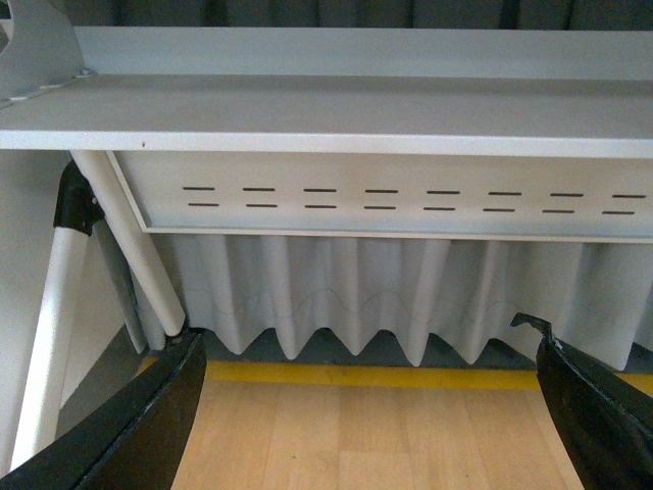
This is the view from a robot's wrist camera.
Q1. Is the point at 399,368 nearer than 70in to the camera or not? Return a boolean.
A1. True

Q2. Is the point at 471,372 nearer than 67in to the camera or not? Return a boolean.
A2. True

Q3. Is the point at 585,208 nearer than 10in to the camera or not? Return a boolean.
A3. False

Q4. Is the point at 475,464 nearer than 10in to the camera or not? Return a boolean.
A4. False

